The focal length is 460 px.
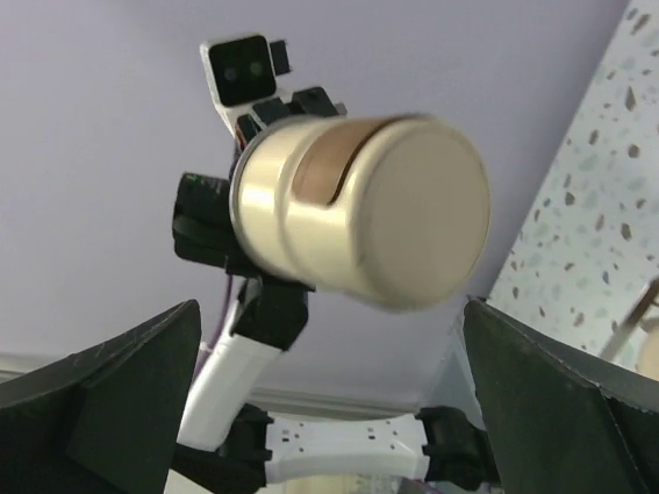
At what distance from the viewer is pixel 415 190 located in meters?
0.143

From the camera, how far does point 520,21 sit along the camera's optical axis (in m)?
0.590

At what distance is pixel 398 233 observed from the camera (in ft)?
0.465

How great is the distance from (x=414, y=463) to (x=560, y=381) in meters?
0.512

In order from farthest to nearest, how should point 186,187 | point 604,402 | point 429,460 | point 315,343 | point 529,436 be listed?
point 315,343 → point 429,460 → point 186,187 → point 529,436 → point 604,402

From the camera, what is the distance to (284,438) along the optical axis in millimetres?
529

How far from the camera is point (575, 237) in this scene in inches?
22.64

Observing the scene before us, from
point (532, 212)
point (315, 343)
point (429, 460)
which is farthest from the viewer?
point (315, 343)

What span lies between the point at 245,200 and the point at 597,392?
14.9cm

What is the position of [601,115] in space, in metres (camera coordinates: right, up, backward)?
(0.342, 0.165, -0.567)

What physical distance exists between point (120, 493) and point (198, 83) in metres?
0.599

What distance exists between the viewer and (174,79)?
0.609 metres

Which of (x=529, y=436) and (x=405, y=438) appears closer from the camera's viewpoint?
(x=529, y=436)

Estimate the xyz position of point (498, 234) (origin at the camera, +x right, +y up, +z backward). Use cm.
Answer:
(27.6, 2.1, -74.4)

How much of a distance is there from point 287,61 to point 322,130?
0.595 feet

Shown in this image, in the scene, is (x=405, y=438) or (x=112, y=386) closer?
(x=112, y=386)

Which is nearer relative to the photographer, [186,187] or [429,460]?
[186,187]

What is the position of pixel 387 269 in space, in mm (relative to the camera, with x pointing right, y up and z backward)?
(18, -7, -141)

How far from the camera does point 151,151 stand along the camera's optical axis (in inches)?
25.78

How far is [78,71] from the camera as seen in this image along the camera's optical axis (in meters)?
0.599

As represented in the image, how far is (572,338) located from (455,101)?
1.146ft

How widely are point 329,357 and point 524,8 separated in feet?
2.117

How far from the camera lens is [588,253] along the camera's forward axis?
0.548 metres
